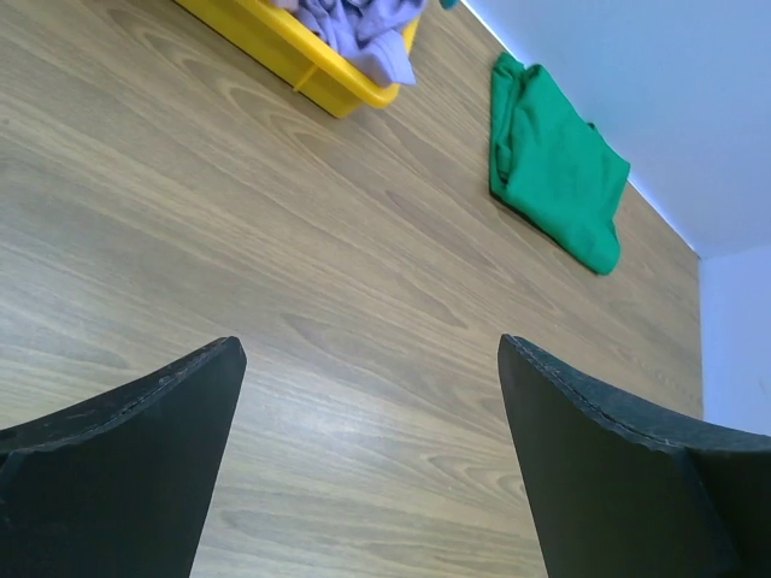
Question: If something struck the yellow tray at (260, 29) on its right as seen in the photo, would the yellow tray at (260, 29) move toward the edge or the middle of the frame?
Answer: the edge

Question: Moving the yellow tray at (260, 29) which way, right or left, would make it less off-centre in the picture?
Answer: right

